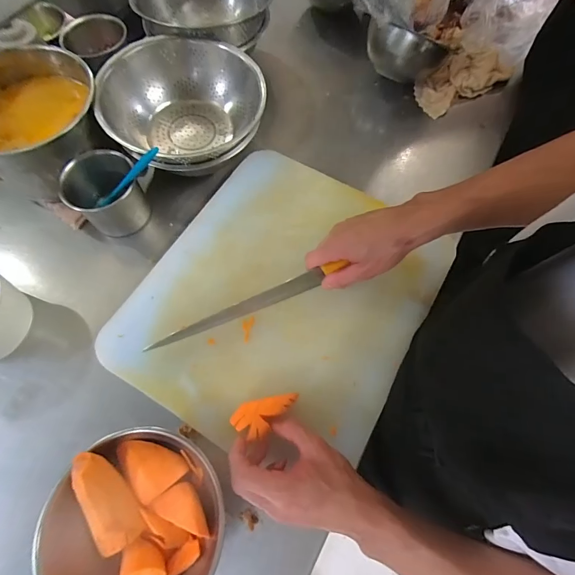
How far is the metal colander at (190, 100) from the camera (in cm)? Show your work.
Edges: (94, 100), (265, 100)
True size ≈ 25.4 cm
Apparent size = 265 - 94 = 171 px
Focal length ≈ 350 px
Depth = focal length · true size / apparent size = 350 · 25.4 / 171 = 52.0 cm
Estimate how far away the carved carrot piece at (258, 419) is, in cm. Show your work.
Edges: (289, 392), (248, 440)
True size ≈ 6.6 cm
Apparent size = √((289 - 248)² + (440 - 392)²) = 63 px
Depth = focal length · true size / apparent size = 350 · 6.6 / 63 = 36.7 cm
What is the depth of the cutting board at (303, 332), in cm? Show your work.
Edges: (346, 183), (215, 446)
True size ≈ 38.6 cm
Apparent size = √((346 - 215)² + (446 - 183)²) = 294 px
Depth = focal length · true size / apparent size = 350 · 38.6 / 294 = 46.0 cm
